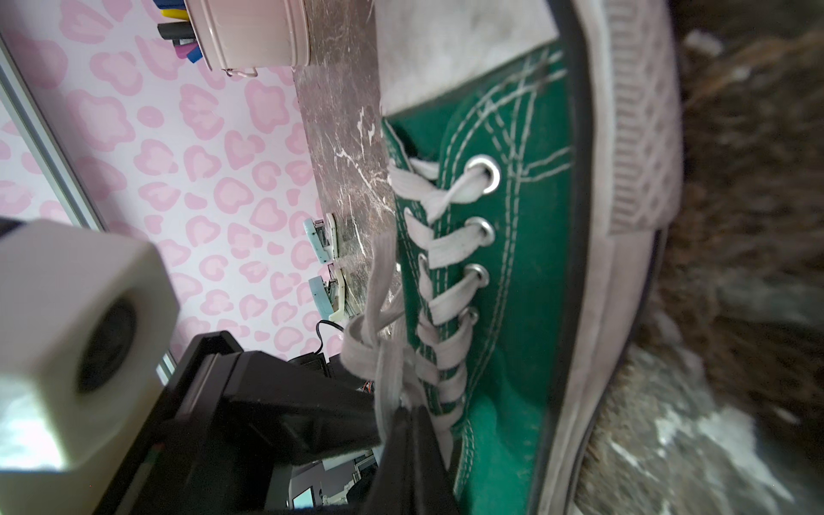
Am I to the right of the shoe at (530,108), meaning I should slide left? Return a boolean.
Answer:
false
